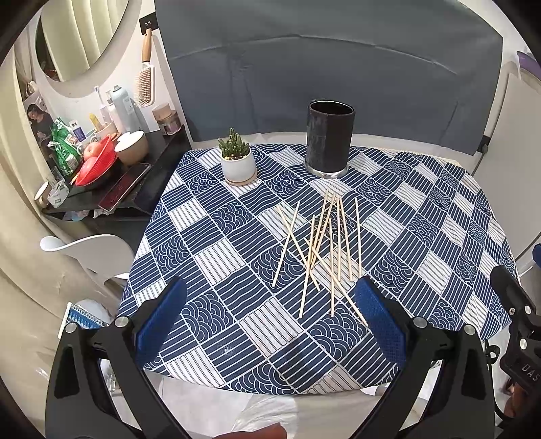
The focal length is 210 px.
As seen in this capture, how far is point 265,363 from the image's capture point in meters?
0.252

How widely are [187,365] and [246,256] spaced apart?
0.220m

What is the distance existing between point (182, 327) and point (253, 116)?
0.587 meters

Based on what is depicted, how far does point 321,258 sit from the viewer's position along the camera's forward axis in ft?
1.147

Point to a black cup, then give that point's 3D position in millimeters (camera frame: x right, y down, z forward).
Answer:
(329,137), at (129, -177, 407)

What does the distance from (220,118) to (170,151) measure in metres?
0.188

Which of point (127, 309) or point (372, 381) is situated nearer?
point (372, 381)

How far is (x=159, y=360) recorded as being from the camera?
0.817 ft

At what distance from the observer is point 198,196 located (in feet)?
1.573

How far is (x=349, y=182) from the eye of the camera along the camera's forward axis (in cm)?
47.5

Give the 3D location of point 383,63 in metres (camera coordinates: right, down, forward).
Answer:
(0.320, -0.442, 0.393)

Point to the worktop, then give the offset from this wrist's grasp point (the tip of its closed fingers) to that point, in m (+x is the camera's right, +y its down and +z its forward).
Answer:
(216, 257), offset (-0.098, 0.034, 0.242)

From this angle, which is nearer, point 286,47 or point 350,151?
point 286,47

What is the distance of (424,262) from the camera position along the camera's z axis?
0.322m

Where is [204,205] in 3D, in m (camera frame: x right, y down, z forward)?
(-0.149, -0.034, 0.459)

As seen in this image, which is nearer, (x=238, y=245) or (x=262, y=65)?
(x=238, y=245)

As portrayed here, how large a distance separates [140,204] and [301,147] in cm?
46.1

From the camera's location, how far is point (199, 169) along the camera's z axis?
1.791 ft

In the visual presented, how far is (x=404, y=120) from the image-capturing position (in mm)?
526
